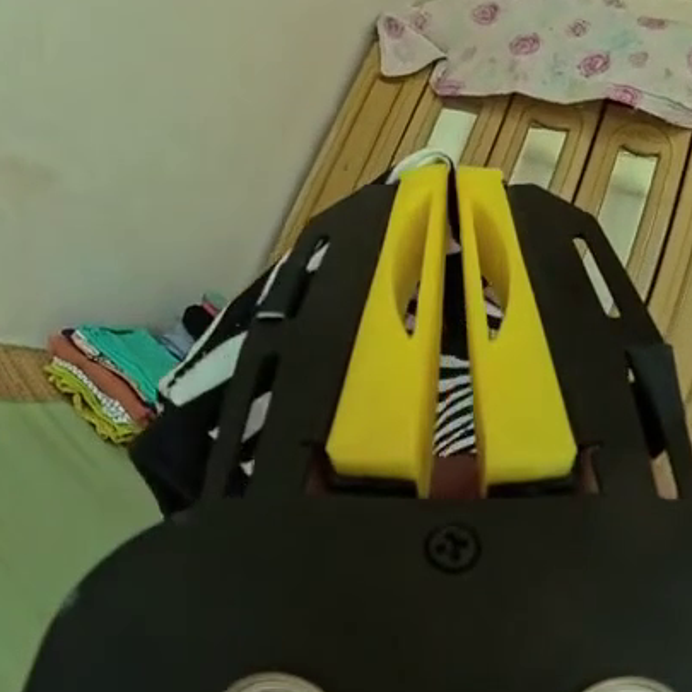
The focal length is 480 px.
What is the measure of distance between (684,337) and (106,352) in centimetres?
159.7

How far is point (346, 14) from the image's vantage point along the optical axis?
5.054 ft

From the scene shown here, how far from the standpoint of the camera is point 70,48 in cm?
92.1

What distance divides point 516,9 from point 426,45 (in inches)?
15.41

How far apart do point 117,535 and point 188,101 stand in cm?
113.1

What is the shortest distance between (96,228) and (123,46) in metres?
0.488

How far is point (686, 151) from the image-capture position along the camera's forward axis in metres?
1.206

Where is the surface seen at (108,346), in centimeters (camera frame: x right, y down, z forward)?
(-58.3, 3.1, 115.3)

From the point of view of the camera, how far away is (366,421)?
0.075m

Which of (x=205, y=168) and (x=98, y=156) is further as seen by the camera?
(x=205, y=168)

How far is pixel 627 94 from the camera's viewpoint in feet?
3.836

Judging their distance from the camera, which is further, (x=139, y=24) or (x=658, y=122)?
(x=658, y=122)

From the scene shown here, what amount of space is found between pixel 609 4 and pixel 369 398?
6.197 feet

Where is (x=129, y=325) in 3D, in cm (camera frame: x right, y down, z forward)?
(-69.8, -2.9, 151.8)

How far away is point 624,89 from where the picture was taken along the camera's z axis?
1173 millimetres

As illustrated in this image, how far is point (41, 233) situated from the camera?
3.686 feet

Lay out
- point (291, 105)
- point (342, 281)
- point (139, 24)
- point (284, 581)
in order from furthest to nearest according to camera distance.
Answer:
1. point (291, 105)
2. point (139, 24)
3. point (342, 281)
4. point (284, 581)

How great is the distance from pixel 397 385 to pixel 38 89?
125.2cm

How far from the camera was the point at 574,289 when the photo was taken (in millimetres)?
81

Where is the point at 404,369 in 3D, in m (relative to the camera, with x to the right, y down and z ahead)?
(0.009, 0.004, 0.079)

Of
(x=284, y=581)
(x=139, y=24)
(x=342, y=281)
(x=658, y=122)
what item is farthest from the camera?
(x=658, y=122)

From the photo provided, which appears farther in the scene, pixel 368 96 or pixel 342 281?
pixel 368 96

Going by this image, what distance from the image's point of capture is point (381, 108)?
1.686 meters
